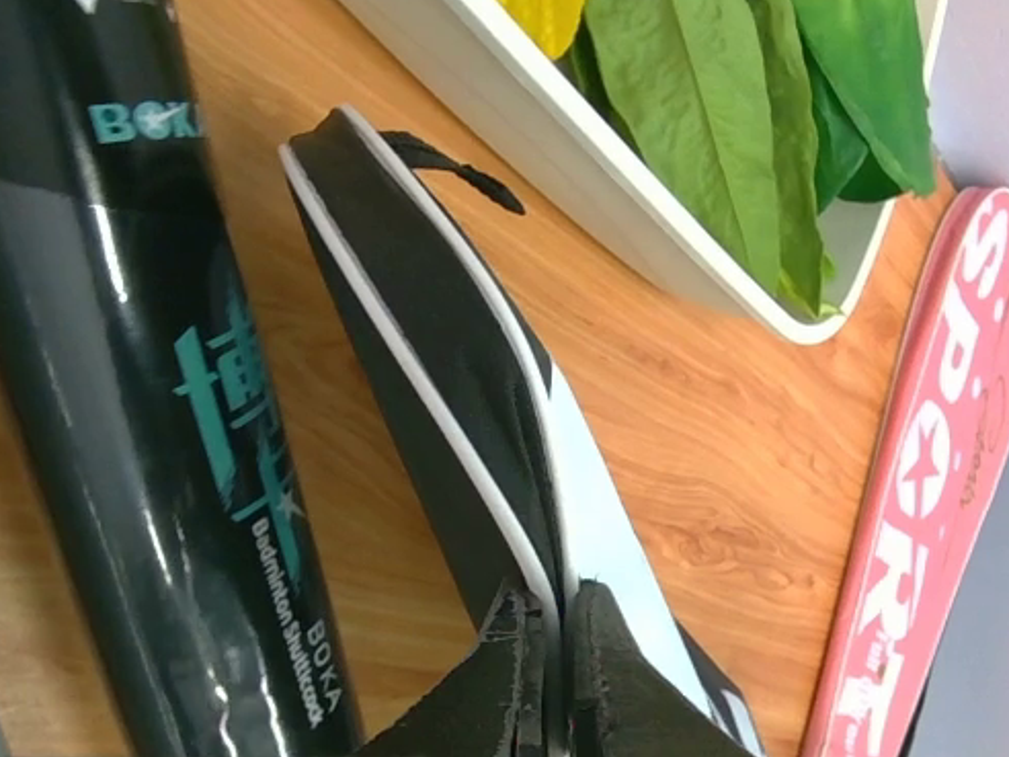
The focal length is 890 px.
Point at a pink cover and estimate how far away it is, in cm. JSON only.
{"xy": [958, 394], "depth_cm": 72.4}
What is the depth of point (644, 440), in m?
0.451
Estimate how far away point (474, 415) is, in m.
0.141
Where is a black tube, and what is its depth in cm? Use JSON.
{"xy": [35, 72], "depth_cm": 18.3}
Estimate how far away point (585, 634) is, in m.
0.115
